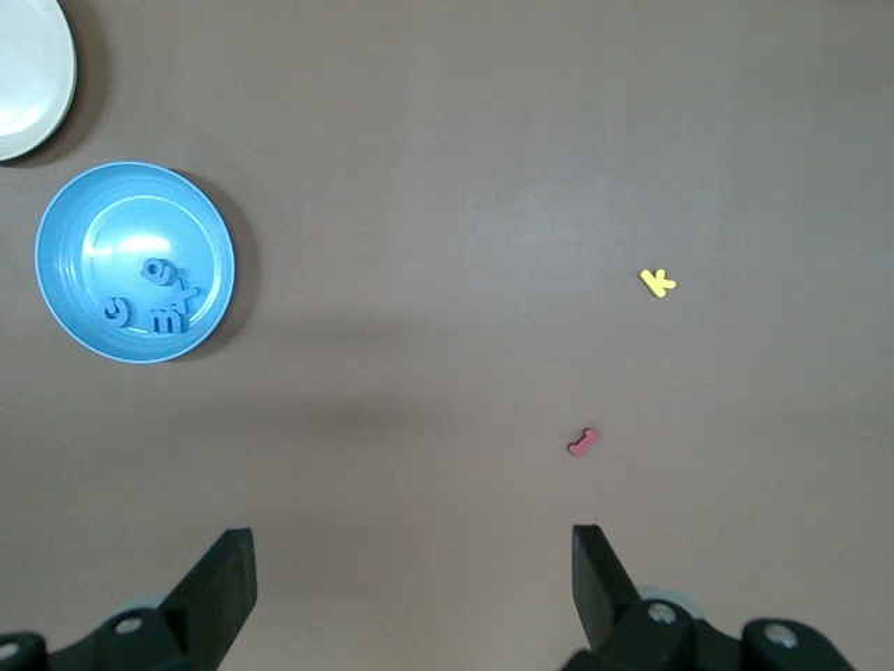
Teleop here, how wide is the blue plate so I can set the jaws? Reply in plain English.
About 0.196 meters.
